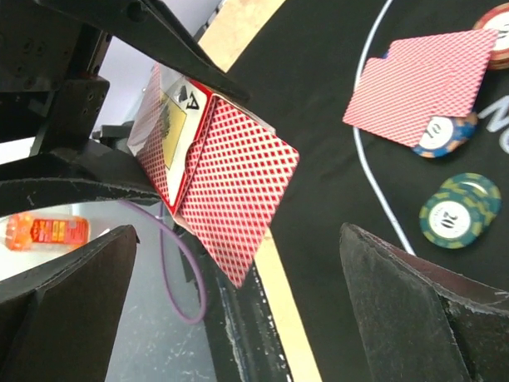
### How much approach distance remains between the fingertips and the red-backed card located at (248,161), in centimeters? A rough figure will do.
Ignoring sideways offset, the red-backed card located at (248,161) is ahead of the fingertips along the gripper's axis by 3 centimeters.

